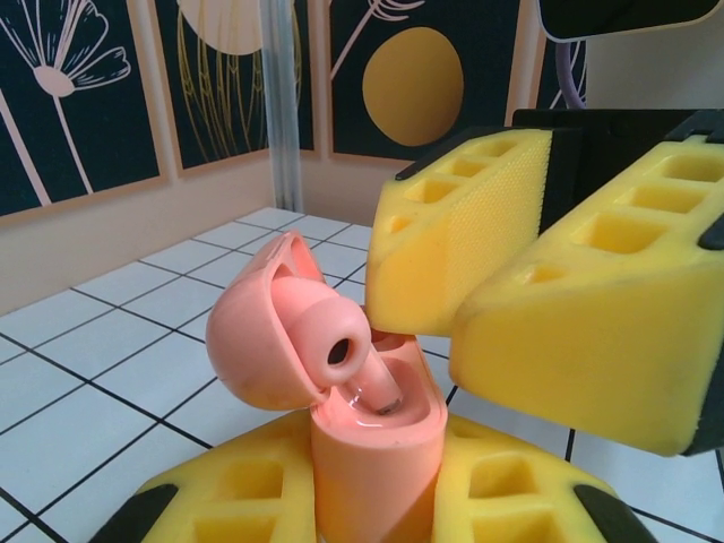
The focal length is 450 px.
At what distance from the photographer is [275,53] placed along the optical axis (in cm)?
79.4

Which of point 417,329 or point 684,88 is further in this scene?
point 684,88

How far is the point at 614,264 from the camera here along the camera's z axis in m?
0.06

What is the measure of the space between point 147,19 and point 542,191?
0.67 m

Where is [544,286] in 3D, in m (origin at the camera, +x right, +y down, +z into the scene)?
(0.026, 0.002, 0.063)

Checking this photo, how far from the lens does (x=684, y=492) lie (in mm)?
308

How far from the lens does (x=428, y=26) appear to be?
0.68 meters

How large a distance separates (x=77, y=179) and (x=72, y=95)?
0.326 feet

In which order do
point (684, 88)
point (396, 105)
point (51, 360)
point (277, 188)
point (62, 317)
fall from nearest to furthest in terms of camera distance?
1. point (684, 88)
2. point (51, 360)
3. point (62, 317)
4. point (396, 105)
5. point (277, 188)

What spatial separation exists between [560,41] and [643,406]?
3.84 inches

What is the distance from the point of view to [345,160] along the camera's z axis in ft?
2.73

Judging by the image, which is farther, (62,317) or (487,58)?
(487,58)

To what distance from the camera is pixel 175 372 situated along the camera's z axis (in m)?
0.42

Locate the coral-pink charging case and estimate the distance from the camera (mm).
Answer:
[372, 454], 63 mm

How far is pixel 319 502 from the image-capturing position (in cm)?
7.1

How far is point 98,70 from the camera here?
0.56 metres

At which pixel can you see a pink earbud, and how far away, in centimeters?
(334, 345), 7.0 centimeters

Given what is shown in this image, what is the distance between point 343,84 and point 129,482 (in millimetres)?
681

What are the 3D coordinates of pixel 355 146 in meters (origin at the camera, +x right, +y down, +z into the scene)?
(-0.007, -0.232, 0.813)
